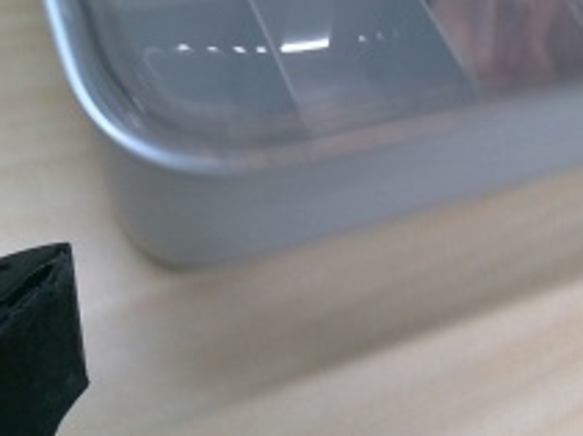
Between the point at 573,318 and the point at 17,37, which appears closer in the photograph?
the point at 573,318

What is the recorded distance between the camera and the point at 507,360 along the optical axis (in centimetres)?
21.8

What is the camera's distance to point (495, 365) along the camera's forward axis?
21.6 centimetres

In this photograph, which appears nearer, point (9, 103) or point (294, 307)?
point (294, 307)

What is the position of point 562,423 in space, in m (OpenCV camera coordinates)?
(0.097, 0.074, 0.208)

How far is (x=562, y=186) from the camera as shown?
0.260m

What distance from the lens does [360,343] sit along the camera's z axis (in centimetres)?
21.2

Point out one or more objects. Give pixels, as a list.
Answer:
- clear lid (313, 17)

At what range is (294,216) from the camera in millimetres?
191

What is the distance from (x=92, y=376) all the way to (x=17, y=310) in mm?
125

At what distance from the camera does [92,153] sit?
23.3 centimetres

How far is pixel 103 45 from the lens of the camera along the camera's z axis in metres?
0.154

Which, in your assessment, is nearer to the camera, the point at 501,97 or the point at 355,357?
the point at 501,97

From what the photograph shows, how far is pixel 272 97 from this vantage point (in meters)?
0.251

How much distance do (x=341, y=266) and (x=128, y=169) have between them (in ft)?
0.318

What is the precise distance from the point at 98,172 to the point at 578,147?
186 mm

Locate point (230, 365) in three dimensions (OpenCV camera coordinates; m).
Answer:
(-0.020, 0.050, 0.201)

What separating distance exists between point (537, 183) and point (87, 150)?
188 mm
